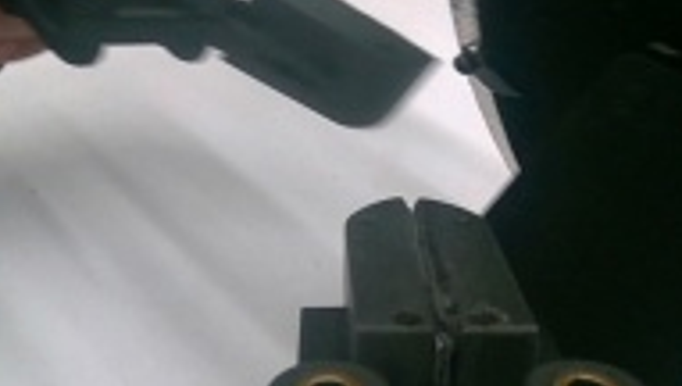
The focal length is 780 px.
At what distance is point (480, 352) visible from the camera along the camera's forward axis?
7.8cm

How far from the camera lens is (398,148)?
0.281 m

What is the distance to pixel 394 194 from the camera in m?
0.262

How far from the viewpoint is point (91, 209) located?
0.255 meters

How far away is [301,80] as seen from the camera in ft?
0.551

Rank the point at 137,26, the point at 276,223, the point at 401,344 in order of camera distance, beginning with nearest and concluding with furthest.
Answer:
the point at 401,344 < the point at 137,26 < the point at 276,223

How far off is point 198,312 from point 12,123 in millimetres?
123

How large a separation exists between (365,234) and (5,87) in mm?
250

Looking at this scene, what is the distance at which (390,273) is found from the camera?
0.090m

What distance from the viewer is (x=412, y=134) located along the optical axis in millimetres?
288

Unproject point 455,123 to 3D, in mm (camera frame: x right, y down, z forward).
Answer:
(43, -26, 293)

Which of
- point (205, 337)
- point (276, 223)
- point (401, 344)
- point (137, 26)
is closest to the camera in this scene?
point (401, 344)

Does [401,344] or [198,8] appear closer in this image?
[401,344]

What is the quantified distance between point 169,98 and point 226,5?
0.153 metres

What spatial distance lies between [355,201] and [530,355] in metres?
0.181

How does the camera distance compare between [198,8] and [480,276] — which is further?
[198,8]

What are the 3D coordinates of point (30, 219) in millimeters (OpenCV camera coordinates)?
(-100, 9, 250)

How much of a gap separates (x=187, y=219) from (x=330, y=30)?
0.106 metres

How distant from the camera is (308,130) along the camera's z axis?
0.944 ft

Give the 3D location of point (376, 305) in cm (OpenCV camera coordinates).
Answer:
(0.4, 1.2, 8.3)

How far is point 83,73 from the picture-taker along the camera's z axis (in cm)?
31.7

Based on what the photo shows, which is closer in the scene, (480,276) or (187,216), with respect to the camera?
(480,276)

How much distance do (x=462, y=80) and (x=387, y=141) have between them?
5.2 cm
